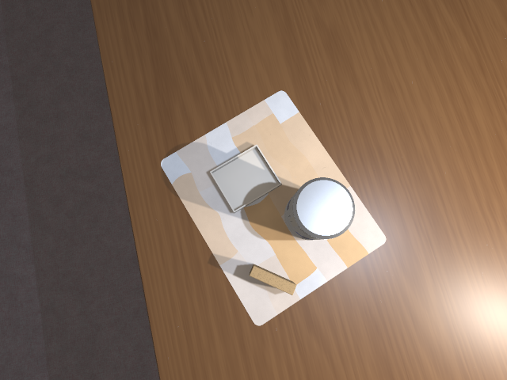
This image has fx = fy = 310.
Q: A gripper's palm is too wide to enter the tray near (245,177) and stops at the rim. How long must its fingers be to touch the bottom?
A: 9 millimetres
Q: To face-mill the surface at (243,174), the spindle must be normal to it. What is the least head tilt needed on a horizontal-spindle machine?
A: 90°
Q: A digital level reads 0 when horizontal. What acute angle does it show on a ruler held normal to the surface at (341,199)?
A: 90°
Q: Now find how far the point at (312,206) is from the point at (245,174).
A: 149 millimetres
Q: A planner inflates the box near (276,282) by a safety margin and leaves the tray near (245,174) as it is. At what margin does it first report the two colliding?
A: 81 millimetres
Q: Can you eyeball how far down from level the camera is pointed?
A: 80°
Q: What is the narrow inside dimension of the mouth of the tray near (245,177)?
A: 69 millimetres
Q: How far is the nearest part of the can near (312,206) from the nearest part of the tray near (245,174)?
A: 25 millimetres
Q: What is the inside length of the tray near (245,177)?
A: 81 millimetres
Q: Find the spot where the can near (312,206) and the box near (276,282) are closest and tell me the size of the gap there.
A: 62 millimetres
